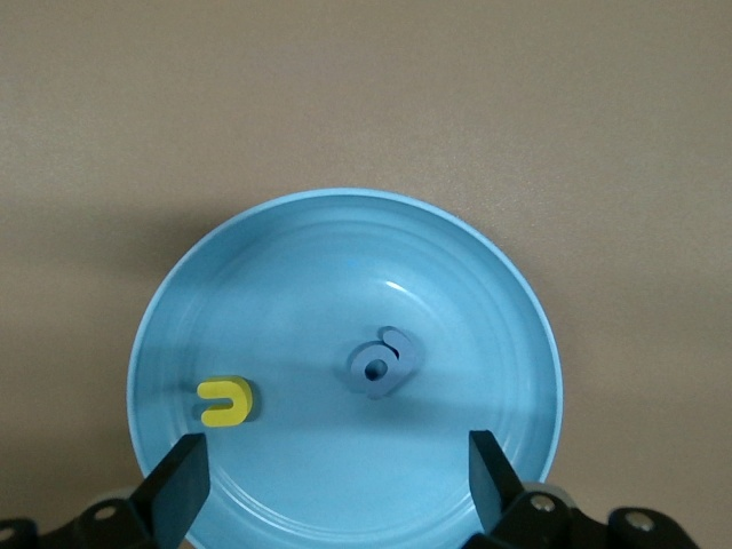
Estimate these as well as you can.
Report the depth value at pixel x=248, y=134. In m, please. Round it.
0.21 m
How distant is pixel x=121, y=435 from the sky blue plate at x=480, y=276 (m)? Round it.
0.20 m
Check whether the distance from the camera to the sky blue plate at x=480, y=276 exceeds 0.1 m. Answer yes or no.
Yes
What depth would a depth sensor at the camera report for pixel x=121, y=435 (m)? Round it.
0.23 m
